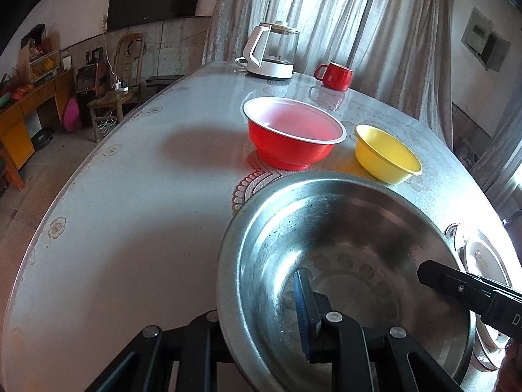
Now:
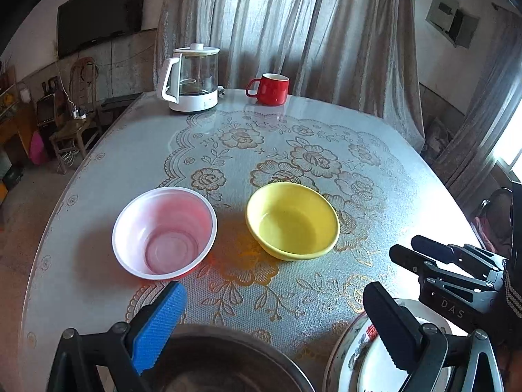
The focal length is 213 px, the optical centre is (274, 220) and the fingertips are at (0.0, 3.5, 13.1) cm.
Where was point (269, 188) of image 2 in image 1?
[366, 126]
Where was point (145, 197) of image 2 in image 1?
[270, 100]
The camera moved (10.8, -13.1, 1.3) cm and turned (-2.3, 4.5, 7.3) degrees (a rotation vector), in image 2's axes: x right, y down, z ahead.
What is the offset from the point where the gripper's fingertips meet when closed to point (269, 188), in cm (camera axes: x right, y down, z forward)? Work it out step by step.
In image 1: (366, 126)
Lens distortion: too large to triangulate
Depth ≈ 27.8 cm
Right of the camera = (x − centre x) × depth ÷ focal length = (269 − 274) × 27.8 ÷ 213 = -0.7 cm
Down from the camera = (y − centre y) × depth ÷ focal length = (188 − 220) × 27.8 ÷ 213 = -4.2 cm
From the fingertips = (right, down, depth) − fingertips = (-0.7, -4.2, 27.8) − (0.0, 3.5, 13.1) = (-0.7, -7.7, 14.7) cm
Between the fingers? no
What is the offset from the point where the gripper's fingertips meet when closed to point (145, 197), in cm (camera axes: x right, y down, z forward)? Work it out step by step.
In image 1: (270, 100)
Lens distortion: too large to triangulate
Depth ≈ 21.5 cm
Right of the camera ≈ -15.1 cm
Down from the camera ≈ -2.7 cm
From the fingertips = (right, down, depth) − fingertips = (-15.1, -2.7, 21.5) − (0.0, 3.5, 13.1) = (-15.1, -6.2, 8.4) cm
Between the fingers? no
